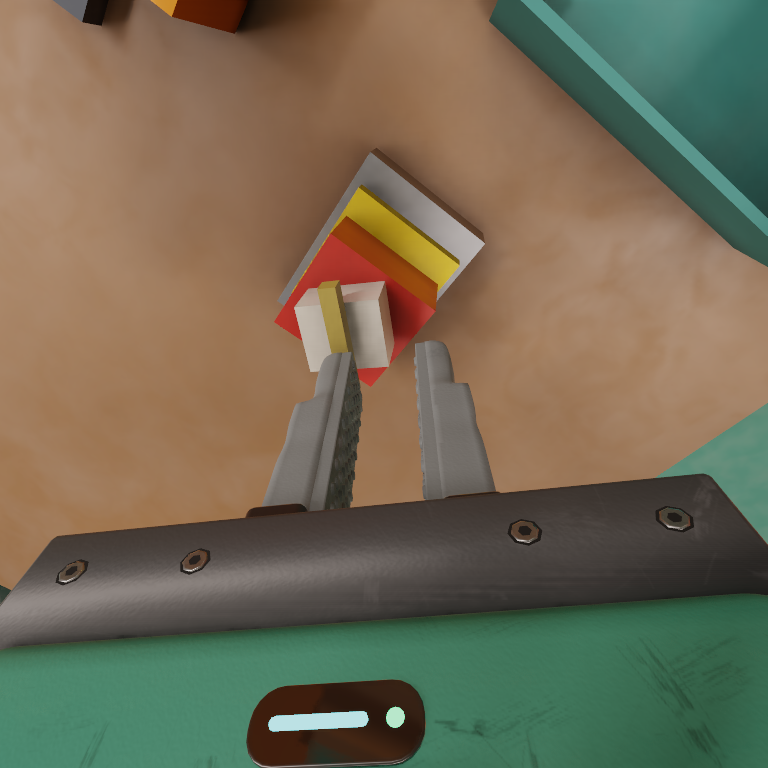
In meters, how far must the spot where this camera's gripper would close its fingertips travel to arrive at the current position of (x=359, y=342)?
0.016

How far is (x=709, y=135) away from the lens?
0.608ft

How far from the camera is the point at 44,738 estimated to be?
0.054 m

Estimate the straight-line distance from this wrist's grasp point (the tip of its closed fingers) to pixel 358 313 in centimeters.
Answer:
2.3

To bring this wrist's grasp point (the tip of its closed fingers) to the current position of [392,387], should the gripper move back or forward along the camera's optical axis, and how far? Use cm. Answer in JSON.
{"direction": "forward", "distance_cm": 10.3}

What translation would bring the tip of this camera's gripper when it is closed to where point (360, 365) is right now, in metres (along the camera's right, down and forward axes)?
(-0.010, -0.003, 0.012)

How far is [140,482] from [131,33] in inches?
10.36

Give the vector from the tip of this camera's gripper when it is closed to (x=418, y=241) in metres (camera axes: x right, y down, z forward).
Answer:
(0.013, -0.055, 0.034)

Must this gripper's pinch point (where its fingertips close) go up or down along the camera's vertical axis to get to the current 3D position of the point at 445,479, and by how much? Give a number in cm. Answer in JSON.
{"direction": "down", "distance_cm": 2.4}

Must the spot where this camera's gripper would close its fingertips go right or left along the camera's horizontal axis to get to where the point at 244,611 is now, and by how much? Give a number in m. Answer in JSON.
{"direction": "left", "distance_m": 0.020}

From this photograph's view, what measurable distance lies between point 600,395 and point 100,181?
0.272 meters

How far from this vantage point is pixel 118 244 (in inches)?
9.64

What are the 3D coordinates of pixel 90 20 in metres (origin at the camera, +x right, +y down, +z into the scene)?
(-0.116, -0.144, 0.189)

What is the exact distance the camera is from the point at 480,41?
18.3cm

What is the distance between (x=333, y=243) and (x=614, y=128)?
0.367 feet

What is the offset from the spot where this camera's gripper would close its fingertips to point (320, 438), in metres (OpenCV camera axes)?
(-0.017, 0.018, -0.046)

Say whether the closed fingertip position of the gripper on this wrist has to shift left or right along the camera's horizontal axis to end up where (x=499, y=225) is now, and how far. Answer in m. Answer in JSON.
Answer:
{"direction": "right", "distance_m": 0.051}

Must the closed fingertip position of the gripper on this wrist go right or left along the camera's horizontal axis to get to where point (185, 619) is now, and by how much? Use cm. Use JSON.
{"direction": "left", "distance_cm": 2.9}

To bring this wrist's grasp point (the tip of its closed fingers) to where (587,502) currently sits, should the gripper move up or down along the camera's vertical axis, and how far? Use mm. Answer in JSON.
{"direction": "down", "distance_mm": 22}

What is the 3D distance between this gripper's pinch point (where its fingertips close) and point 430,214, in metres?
0.078
